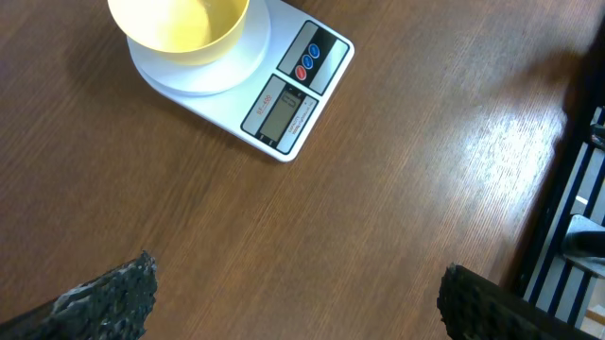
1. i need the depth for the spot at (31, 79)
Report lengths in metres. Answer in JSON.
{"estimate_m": 0.324}
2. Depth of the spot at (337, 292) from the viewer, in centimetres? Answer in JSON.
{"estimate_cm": 30.3}
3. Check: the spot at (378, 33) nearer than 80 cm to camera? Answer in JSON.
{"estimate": true}
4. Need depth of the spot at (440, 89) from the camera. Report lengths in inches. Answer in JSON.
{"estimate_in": 13.6}
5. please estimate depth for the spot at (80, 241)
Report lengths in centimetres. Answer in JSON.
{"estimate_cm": 29.8}
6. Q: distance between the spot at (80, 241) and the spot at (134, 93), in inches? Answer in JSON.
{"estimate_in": 6.3}
